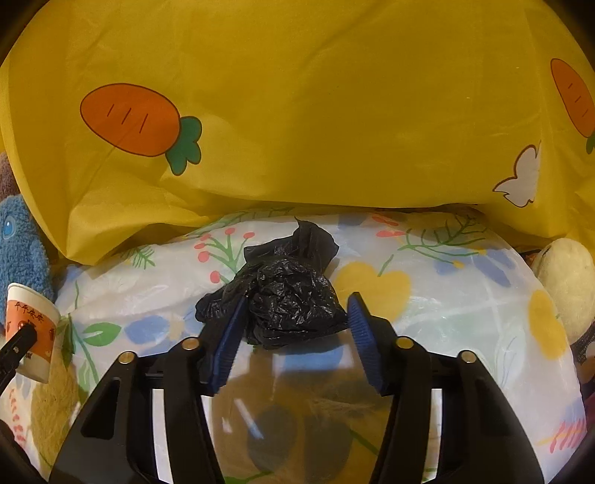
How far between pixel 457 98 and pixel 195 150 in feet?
0.713

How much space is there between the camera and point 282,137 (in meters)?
0.149

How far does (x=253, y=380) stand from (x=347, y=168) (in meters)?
0.161

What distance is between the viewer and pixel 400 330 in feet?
0.445

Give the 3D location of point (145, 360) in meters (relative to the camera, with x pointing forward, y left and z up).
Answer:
(0.067, 0.058, -0.045)

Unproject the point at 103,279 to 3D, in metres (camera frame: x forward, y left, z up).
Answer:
(0.199, 0.227, -0.041)

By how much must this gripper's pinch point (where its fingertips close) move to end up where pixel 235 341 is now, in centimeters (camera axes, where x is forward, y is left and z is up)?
(-3.9, 2.7, -0.5)

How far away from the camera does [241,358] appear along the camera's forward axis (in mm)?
145

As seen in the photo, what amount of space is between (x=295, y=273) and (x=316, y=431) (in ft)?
0.318

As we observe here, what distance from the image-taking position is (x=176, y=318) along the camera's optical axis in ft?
0.553

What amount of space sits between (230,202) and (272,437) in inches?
8.15

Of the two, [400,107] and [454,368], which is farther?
[400,107]

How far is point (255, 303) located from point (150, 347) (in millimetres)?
119

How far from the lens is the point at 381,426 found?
95mm

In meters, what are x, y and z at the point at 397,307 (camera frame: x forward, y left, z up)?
(0.147, -0.072, -0.045)

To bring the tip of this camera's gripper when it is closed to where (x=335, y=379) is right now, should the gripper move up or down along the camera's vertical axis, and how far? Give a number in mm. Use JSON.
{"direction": "down", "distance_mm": 49}

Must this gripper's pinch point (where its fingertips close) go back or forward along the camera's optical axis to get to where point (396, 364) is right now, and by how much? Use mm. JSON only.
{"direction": "back", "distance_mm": 63}

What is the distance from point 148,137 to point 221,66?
12.2 cm

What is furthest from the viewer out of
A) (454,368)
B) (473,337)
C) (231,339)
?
(473,337)

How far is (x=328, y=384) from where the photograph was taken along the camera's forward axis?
12.4 centimetres

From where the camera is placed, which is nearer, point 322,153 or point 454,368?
point 454,368

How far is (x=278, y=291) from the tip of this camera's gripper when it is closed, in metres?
0.021

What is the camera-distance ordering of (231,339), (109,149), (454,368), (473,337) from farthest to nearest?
(109,149), (473,337), (231,339), (454,368)

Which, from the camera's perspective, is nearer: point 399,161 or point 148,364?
point 148,364

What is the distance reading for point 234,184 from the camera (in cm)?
20.2

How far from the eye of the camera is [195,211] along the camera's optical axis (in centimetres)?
24.0

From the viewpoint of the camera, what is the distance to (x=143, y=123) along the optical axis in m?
0.176
